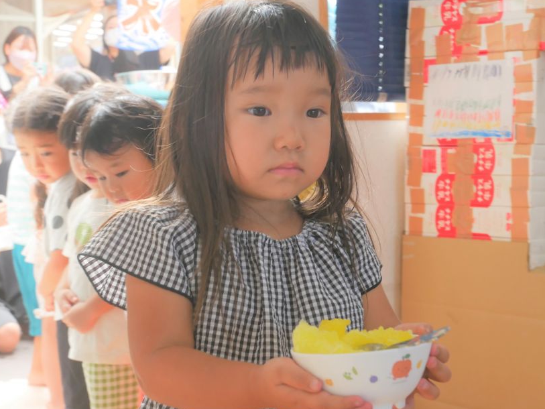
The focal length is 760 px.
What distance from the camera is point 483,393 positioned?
2.29 m

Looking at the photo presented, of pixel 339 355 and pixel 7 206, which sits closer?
pixel 339 355

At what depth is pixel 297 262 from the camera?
3.65 feet

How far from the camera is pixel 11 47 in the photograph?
2.40 m

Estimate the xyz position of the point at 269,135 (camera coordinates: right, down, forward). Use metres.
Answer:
(0.00, -0.09, 1.02)

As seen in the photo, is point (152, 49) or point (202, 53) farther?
point (152, 49)

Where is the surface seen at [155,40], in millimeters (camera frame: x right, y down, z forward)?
(-393, -549, 2541)

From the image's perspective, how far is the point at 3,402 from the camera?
8.08ft

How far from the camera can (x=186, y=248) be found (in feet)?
3.42

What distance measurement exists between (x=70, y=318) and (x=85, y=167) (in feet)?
1.20

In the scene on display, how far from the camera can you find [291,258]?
112cm

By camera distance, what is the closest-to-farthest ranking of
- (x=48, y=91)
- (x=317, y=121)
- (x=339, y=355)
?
(x=339, y=355), (x=317, y=121), (x=48, y=91)

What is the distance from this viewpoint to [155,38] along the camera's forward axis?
2539mm

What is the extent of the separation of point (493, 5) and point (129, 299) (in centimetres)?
163

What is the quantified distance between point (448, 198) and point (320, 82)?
1364 millimetres

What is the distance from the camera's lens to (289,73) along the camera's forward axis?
1043 mm

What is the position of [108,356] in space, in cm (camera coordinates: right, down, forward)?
(-40, 37, 185)

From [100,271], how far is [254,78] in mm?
377

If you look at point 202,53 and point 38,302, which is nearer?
point 202,53

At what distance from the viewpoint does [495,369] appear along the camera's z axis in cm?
227

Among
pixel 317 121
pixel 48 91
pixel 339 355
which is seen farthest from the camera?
pixel 48 91

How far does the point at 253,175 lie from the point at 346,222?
256 mm

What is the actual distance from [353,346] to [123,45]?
74.5 inches
